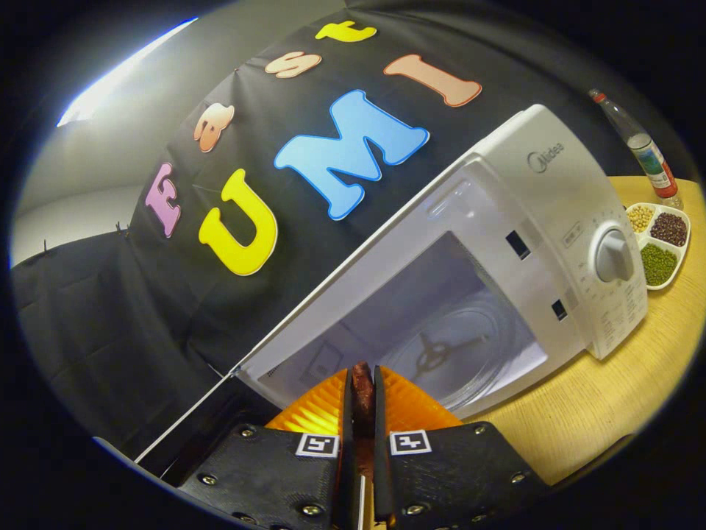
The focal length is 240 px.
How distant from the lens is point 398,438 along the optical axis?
5.9cm

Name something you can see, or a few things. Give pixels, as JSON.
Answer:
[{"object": "round glass plate", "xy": [456, 353]}, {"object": "bottle", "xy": [639, 147]}, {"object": "white microwave", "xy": [533, 191]}, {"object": "wooden table", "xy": [621, 383]}]

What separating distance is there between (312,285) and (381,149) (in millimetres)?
444

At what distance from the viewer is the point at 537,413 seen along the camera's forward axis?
13.4 centimetres

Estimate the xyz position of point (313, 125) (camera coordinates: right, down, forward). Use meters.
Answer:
(-0.115, -0.449, 0.565)

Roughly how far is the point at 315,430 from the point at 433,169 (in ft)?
1.922

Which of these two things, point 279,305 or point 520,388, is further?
point 279,305

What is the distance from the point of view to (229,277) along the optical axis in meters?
0.719

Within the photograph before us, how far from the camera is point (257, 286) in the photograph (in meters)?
0.694

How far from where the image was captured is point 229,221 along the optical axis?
69.2 centimetres

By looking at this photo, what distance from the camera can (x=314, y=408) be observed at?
0.088 metres

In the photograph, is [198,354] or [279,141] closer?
[279,141]

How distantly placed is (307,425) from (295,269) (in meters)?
0.596

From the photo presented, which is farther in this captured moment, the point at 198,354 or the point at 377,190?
the point at 198,354

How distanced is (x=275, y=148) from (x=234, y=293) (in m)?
0.533

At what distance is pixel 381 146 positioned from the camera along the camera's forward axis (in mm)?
529

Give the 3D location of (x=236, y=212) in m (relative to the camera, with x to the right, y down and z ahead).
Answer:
(-0.366, -0.191, 0.679)

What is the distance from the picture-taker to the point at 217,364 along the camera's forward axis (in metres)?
0.753
